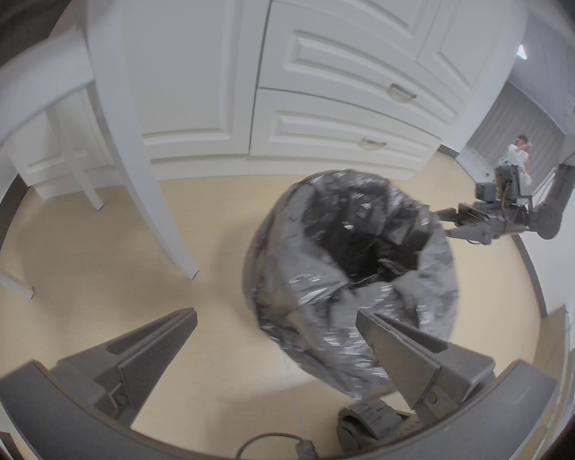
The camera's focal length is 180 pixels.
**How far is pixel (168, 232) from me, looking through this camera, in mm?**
199 millimetres

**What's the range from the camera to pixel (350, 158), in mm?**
569 millimetres

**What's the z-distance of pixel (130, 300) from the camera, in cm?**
26.2 centimetres

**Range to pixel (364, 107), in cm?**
40.5 centimetres

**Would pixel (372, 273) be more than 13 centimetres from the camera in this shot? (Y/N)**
Y

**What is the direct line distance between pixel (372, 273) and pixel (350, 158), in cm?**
43.7 centimetres

